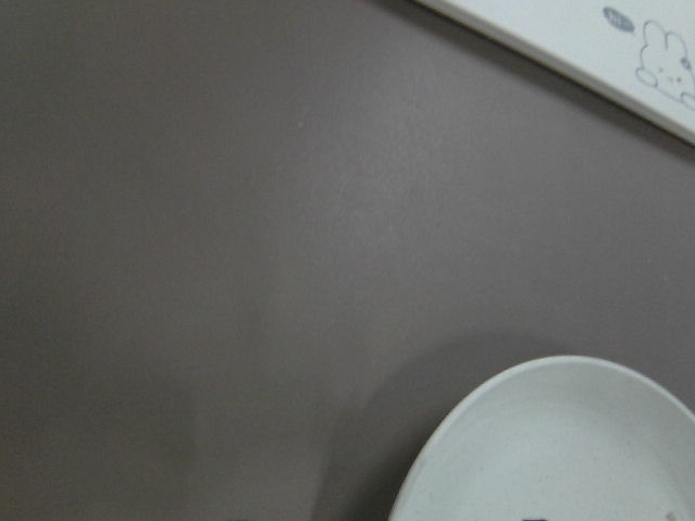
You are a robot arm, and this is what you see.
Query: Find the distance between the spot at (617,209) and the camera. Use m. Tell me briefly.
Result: 0.293 m from the camera.
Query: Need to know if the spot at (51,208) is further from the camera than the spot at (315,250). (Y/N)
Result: N
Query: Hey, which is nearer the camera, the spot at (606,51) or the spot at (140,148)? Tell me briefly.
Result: Looks like the spot at (140,148).
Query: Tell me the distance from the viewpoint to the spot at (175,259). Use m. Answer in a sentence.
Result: It's about 0.194 m away.
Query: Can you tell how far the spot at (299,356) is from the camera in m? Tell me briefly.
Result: 0.200 m, roughly.
